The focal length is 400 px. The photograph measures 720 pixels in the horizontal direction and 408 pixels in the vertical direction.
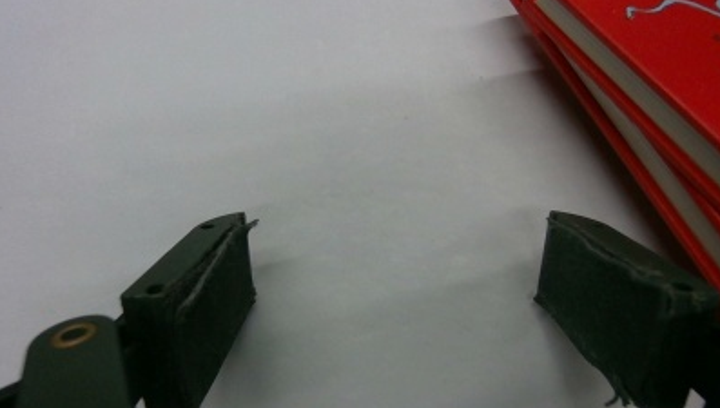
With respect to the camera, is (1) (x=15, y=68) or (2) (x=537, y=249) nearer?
(2) (x=537, y=249)

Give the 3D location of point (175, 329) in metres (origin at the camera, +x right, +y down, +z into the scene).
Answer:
(-0.029, 0.020, 0.062)

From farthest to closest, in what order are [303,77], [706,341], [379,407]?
[303,77]
[379,407]
[706,341]

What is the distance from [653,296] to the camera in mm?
60

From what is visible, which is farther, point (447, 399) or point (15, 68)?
point (15, 68)

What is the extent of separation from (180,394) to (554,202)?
0.353 feet

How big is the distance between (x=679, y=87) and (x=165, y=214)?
12.9 cm

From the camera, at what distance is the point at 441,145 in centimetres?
12.6

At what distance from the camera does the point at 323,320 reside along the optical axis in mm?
102

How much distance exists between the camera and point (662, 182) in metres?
0.088

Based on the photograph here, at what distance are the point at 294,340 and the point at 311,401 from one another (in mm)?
15

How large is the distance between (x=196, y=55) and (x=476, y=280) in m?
0.124

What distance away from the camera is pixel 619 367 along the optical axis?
0.067 m

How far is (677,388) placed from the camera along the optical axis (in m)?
0.061

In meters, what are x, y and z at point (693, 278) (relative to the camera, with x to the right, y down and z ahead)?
(0.053, 0.012, 0.061)

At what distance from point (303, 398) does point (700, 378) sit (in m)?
0.077

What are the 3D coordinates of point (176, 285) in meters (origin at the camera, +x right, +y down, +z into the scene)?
(-0.029, 0.013, 0.064)

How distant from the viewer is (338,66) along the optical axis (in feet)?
0.465

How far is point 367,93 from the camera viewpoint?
0.447 ft

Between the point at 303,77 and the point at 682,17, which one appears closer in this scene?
the point at 682,17

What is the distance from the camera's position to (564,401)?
9.3 centimetres

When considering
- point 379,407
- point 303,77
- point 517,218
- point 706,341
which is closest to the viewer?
point 706,341

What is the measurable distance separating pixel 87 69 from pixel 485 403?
166 mm
